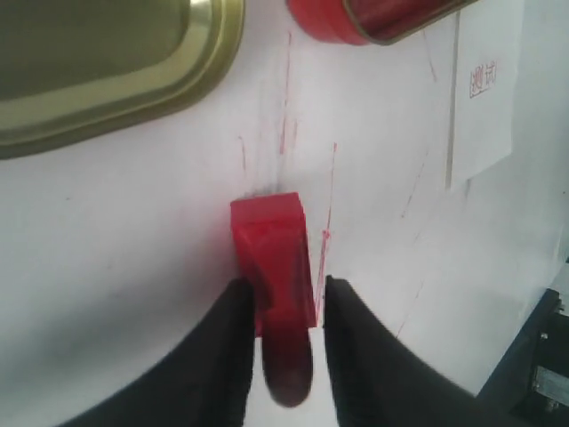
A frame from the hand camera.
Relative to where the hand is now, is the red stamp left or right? right
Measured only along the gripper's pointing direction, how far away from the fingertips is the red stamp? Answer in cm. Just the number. 17.5
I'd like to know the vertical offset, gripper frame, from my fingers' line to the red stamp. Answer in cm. up by 4.4
